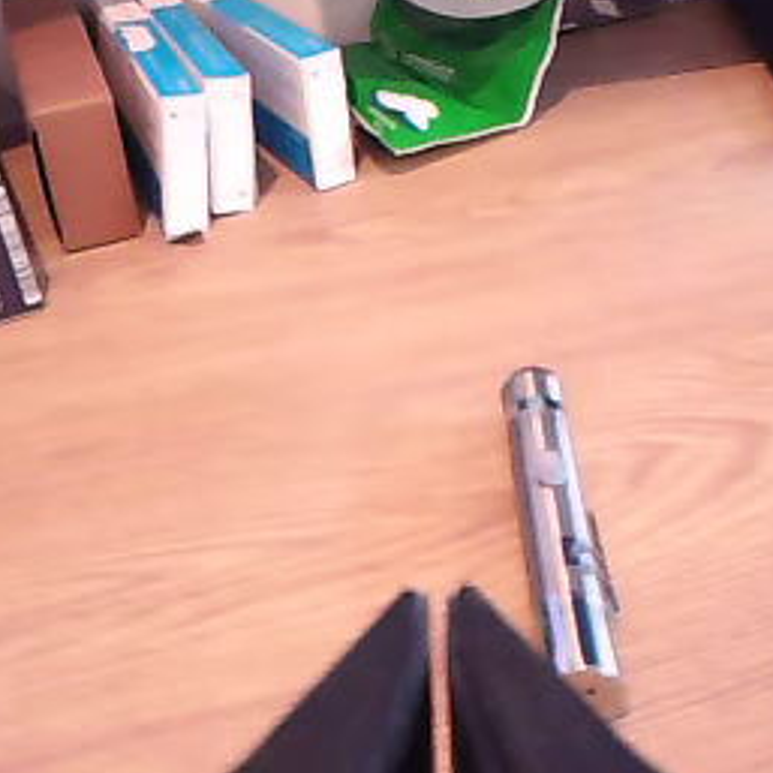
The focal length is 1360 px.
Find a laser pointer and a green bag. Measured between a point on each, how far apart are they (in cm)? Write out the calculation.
Laser pointer: pixel (566, 545), depth ~ 29.9 cm
Green bag: pixel (458, 16), depth ~ 56.9 cm
Difference in the image plane ~ 18.2 cm
Depth difference = 56.9 - 29.9 = 27.0 cm
Straight-line distance = sqrt(difference in the image plane**2 + depth difference**2) = sqrt(18.2**2 + 27.0**2) = 32.6 cm
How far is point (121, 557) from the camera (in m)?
0.34
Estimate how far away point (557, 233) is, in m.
0.46
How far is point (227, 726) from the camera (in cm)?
29.1
